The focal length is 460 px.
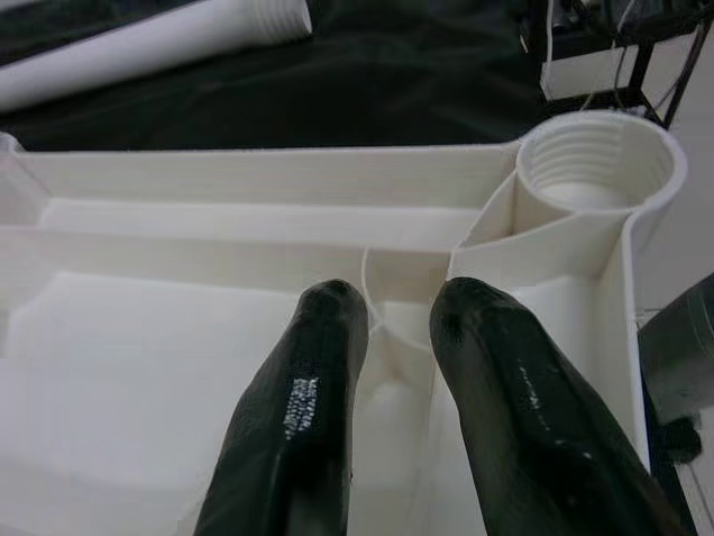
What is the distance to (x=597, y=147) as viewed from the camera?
162mm

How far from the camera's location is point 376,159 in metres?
0.186

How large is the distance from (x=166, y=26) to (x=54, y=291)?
8.56 inches

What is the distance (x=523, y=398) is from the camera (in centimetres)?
6.2

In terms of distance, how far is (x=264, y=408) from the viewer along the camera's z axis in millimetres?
62

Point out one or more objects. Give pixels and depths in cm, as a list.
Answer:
- empty threaded socket (598, 167): 16.6 cm

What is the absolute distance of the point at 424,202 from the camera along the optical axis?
7.45 inches

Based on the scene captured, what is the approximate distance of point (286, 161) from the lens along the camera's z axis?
0.201m

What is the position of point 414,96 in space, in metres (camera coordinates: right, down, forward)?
(0.034, -0.100, 0.267)

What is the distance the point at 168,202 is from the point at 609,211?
0.659 ft

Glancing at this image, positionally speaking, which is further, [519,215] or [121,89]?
[121,89]

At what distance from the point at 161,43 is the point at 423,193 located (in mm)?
263

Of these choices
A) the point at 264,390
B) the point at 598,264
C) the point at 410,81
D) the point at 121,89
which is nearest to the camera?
the point at 264,390

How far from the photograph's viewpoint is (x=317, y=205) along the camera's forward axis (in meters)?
0.210

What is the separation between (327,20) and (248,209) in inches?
8.65

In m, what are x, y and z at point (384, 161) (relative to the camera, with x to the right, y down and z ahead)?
(0.011, -0.043, 0.185)

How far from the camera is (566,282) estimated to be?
15.2 centimetres

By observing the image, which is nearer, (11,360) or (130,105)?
(11,360)
